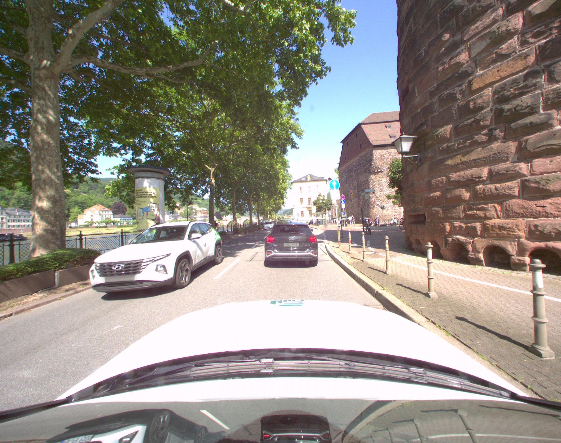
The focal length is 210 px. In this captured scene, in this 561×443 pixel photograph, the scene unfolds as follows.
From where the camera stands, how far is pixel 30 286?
4778 millimetres

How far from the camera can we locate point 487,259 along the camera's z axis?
514cm

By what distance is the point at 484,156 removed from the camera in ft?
16.0

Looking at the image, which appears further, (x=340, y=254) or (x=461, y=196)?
(x=340, y=254)

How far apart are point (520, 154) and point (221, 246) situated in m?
8.69

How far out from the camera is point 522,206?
14.5ft

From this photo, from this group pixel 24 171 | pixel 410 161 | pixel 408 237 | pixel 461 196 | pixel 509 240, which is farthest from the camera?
pixel 24 171

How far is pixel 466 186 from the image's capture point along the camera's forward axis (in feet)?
17.2

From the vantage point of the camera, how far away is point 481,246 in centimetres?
505

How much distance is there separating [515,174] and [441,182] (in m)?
1.48

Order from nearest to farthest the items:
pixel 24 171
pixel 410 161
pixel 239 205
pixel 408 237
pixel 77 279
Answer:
pixel 77 279 < pixel 410 161 < pixel 408 237 < pixel 24 171 < pixel 239 205

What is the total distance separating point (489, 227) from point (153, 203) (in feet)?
40.2

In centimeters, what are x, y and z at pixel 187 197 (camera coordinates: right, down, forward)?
(-1082, -249, 2336)

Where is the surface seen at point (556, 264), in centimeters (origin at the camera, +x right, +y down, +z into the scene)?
(564, 91, 436)

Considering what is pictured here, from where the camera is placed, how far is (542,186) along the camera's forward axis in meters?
4.16

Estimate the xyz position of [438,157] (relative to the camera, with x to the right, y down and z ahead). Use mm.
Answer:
(4342, -1754, 5926)

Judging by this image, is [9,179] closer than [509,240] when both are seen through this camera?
No

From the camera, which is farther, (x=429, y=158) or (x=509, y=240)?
(x=429, y=158)

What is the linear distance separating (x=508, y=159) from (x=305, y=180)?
64.8 m

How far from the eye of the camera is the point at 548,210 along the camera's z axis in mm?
4149

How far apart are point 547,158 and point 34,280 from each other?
37.0 feet

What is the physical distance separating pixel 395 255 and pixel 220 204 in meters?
37.5

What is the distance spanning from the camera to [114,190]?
60.5ft
